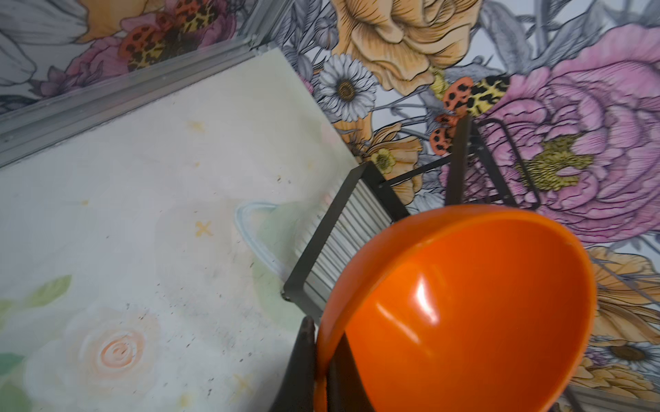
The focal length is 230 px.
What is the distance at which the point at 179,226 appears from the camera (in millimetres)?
281

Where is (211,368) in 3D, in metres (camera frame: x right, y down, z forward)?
(-0.127, 0.184, 0.268)

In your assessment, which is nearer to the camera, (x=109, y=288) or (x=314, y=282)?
(x=109, y=288)

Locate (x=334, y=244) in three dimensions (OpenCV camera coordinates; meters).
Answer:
(0.024, 0.081, 0.434)

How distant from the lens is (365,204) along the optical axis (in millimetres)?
523

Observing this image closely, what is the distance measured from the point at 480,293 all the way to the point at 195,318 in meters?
0.29

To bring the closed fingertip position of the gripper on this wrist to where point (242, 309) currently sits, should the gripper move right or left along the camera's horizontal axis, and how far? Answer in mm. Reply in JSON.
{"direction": "left", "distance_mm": 103}

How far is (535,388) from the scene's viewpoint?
102 mm

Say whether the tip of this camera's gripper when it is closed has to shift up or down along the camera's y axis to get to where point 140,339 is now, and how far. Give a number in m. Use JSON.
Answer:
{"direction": "down", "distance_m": 0.084}

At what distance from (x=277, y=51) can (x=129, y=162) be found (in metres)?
0.34

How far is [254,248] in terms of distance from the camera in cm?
33.4

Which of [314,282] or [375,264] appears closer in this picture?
[375,264]

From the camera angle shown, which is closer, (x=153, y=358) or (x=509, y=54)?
(x=153, y=358)

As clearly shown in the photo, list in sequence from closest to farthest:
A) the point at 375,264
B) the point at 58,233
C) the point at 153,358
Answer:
the point at 375,264 → the point at 58,233 → the point at 153,358

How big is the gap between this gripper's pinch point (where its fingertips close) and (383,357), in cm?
4.5

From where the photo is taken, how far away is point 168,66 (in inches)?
13.97

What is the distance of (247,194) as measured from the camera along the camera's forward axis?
13.72 inches

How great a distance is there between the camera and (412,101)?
43.2 centimetres

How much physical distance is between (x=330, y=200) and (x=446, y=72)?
28.2cm

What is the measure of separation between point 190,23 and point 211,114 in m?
0.12

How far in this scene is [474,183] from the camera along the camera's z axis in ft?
1.52

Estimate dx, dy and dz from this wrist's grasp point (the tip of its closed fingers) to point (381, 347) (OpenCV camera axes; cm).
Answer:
(3.1, 1.9, 2.2)

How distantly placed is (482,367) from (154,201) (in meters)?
0.32

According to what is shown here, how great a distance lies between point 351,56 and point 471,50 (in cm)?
19.7

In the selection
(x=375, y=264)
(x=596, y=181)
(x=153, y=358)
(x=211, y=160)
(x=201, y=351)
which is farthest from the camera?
(x=596, y=181)

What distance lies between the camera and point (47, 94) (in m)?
0.26

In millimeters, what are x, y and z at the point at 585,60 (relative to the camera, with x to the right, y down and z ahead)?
(344, -167, 302)
